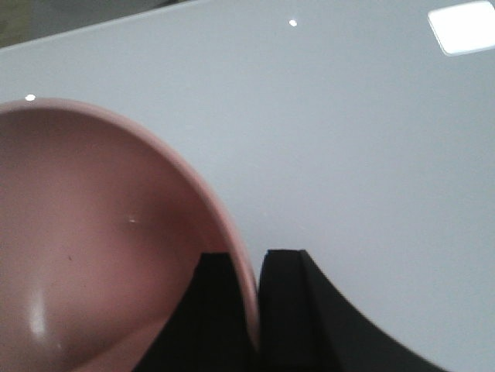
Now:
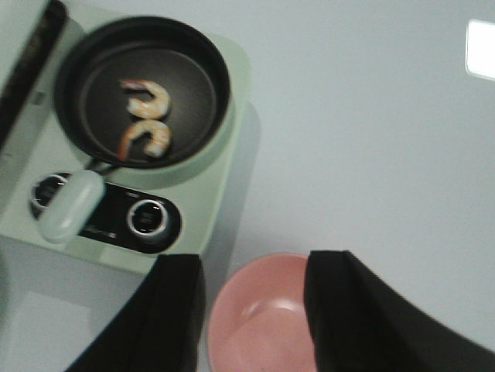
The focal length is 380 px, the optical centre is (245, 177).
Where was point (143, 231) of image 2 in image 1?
out of view
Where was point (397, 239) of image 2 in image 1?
[443, 324]
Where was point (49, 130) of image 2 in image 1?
out of view
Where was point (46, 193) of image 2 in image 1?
out of view
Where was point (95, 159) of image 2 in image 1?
out of view
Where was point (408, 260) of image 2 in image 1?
[472, 349]
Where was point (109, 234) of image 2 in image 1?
out of view
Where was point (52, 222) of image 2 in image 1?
out of view
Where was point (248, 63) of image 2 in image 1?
hidden
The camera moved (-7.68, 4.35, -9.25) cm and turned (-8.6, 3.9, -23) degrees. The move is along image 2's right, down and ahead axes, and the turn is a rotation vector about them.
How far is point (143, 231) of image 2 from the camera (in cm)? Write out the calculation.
In image 1: out of view, so can't triangulate
Depth by eye ≈ 31.5 cm
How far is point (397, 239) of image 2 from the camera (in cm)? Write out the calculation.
In image 1: (443, 324)
Lens distortion: small
Corrected for the turn = (443, 324) rotated by (8.6, -3.9, 23) degrees = (346, 314)
Disparity in y = 314 - 239 = 75 px
Pixels from centre = 314 - 177 = 137 px
Depth = (focal length · move down - pixels from centre · move ahead) / disparity = (380 · 4.35 - 137 · (-9.25)) / 75 = (1653 - (-1267.25)) / 75 = 2920.25 / 75 = 38.9 cm
